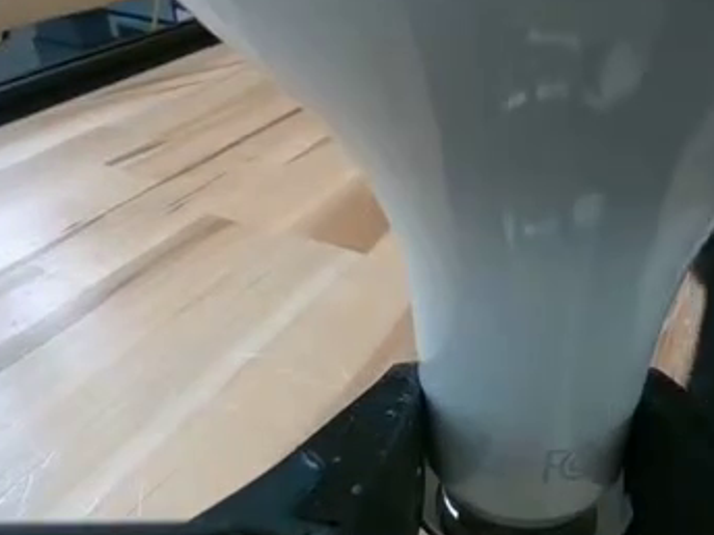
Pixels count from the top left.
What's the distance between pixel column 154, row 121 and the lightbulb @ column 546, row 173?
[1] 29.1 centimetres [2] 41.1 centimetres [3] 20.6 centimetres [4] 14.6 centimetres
[2] 41.1 centimetres
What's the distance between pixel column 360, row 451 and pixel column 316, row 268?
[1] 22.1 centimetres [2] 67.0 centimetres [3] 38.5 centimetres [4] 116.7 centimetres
[1] 22.1 centimetres
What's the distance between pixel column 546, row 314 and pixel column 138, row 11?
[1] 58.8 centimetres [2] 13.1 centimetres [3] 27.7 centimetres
[1] 58.8 centimetres
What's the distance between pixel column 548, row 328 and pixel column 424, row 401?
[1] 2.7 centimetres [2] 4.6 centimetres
[1] 2.7 centimetres
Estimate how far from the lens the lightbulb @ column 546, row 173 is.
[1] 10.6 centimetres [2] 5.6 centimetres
[2] 5.6 centimetres
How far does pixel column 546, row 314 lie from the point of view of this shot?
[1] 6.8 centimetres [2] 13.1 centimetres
[1] 6.8 centimetres
